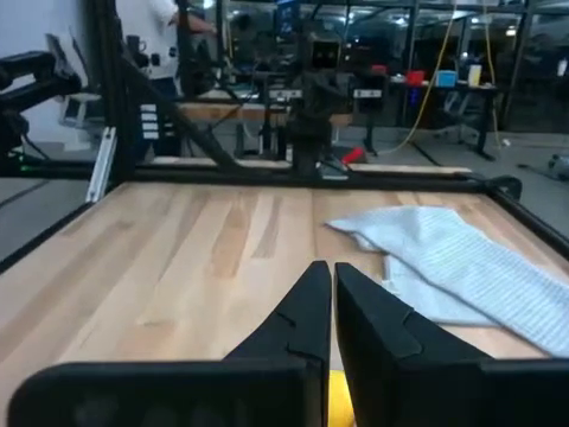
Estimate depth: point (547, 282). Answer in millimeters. Approx. 451 mm
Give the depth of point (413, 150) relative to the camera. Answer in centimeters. Approx. 452.3 cm
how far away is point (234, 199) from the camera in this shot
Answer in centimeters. Approx. 71.0 cm
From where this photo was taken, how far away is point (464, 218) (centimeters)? Approx. 64.5 cm
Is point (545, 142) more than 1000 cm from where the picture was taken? No
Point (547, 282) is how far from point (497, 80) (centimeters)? Approx. 469.5 cm
